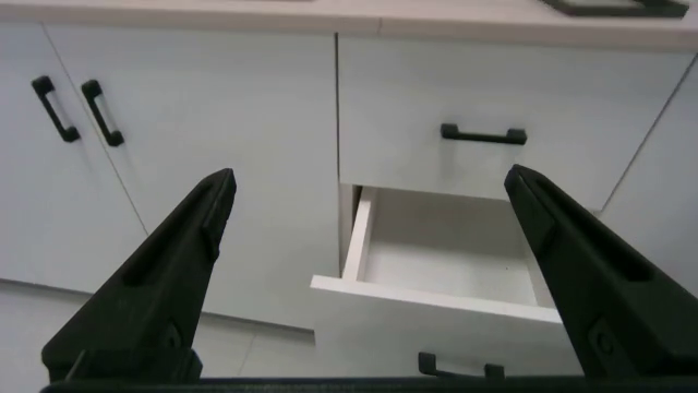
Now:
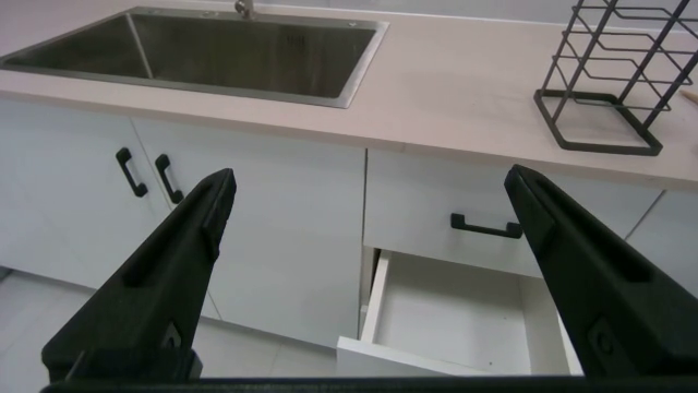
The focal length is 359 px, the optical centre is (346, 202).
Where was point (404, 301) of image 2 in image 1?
[391, 259]
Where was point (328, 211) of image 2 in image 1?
[296, 135]
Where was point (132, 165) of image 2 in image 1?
[56, 100]
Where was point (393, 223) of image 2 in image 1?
[373, 144]
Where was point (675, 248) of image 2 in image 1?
out of view
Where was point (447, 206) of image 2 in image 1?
[437, 113]
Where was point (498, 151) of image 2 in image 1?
[494, 18]
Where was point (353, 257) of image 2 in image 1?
[330, 199]
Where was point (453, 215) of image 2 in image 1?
[443, 126]
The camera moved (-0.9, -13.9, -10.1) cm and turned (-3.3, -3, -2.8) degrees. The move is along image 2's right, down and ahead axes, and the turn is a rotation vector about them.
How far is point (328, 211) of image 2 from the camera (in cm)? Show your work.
In image 1: (296, 135)
Lens distortion: small
Corrected for the turn = (296, 135) rotated by (3.3, 3, 2.8) degrees = (318, 112)
Disparity in y = 112 - 211 = -99 px
Pixels from centre = 112 - 202 = -90 px
Depth = (focal length * move down - pixels from centre * move ahead) / disparity = (359 * (-13.9) - (-90) * (-10.1)) / (-99) = (-4990.1 - 909) / (-99) = -5899.1 / (-99) = 59.6 cm
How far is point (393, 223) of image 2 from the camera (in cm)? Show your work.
In image 1: (373, 144)
Lens distortion: small
Corrected for the turn = (373, 144) rotated by (3.3, 3, 2.8) degrees = (396, 124)
Disparity in y = 124 - 223 = -99 px
Pixels from centre = 124 - 202 = -78 px
Depth = (focal length * move down - pixels from centre * move ahead) / disparity = (359 * (-13.9) - (-78) * (-10.1)) / (-99) = (-4990.1 - 787.8) / (-99) = -5777.9 / (-99) = 58.4 cm
